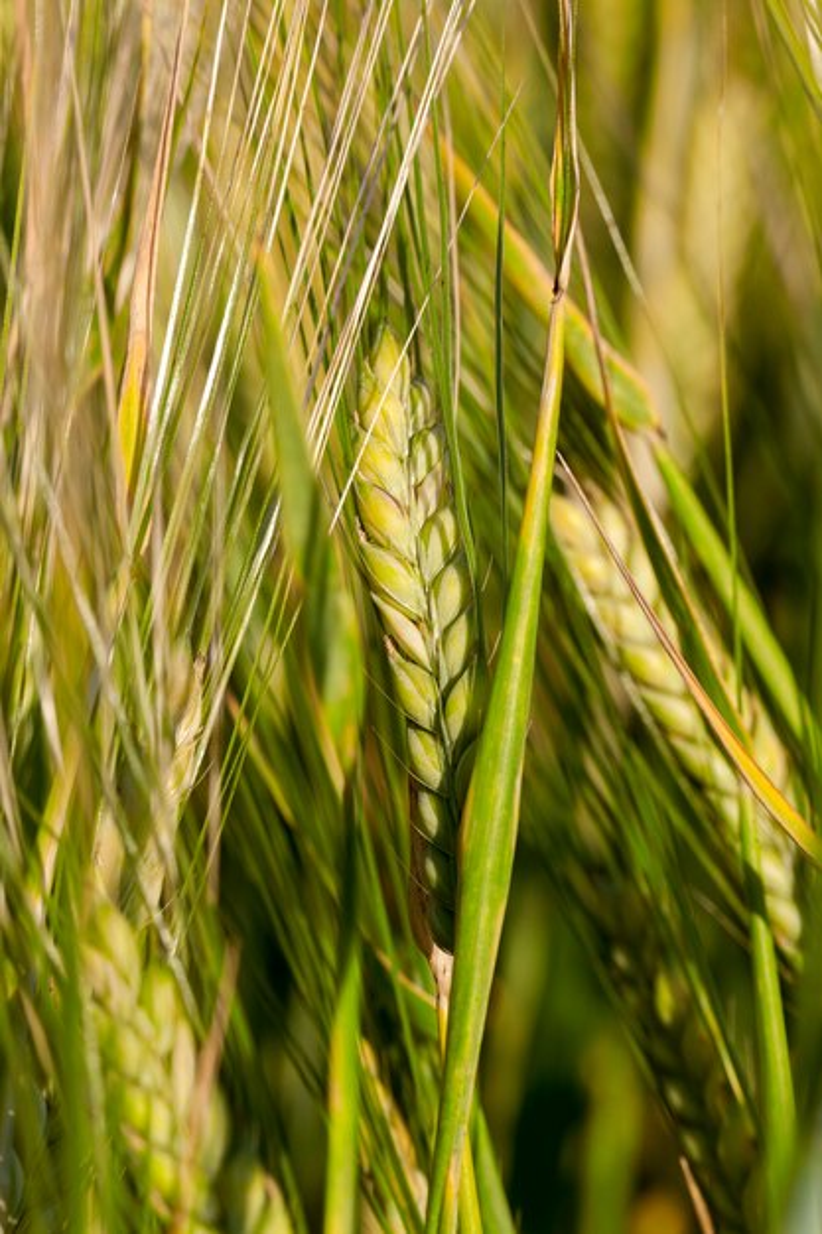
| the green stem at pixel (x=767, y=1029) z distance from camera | 26.7 cm |
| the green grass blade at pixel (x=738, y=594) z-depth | 29.3 cm |
